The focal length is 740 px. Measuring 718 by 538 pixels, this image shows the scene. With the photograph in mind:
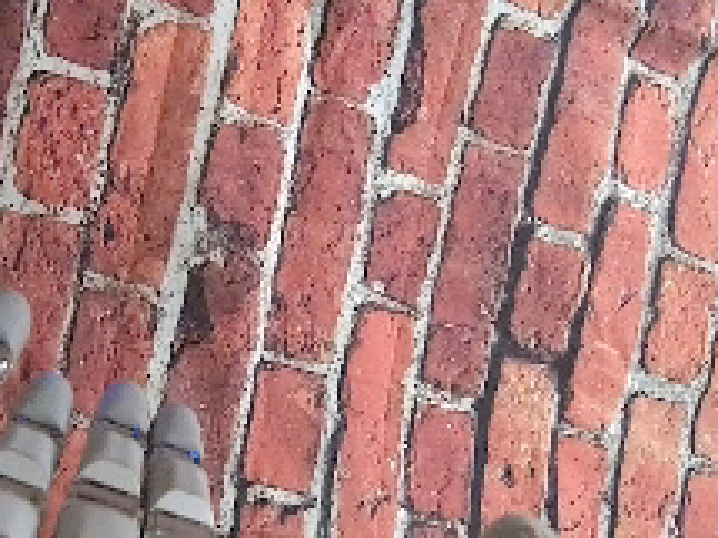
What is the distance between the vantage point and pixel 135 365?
0.503 metres

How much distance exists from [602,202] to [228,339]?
1.116 feet

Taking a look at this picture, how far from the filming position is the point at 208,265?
53.3 cm

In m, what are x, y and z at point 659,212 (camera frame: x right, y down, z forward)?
(0.241, -0.036, 0.711)

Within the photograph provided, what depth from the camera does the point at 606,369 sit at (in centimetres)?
67.9

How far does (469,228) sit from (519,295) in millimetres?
67

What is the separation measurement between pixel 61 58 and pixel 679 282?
0.533m

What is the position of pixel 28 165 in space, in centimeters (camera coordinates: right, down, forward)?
(-23.1, -6.8, 49.7)

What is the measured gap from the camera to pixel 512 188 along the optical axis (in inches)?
25.87

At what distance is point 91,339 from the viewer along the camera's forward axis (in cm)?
49.6

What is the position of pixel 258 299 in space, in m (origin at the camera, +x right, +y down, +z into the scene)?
(-0.076, 0.021, 0.546)

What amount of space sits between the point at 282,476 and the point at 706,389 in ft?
1.296

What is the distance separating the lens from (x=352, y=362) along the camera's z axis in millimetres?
577

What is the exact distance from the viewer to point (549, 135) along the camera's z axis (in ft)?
2.210

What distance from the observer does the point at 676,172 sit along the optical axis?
0.721m

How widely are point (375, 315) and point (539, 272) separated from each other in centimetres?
14.9

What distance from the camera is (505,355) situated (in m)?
0.642
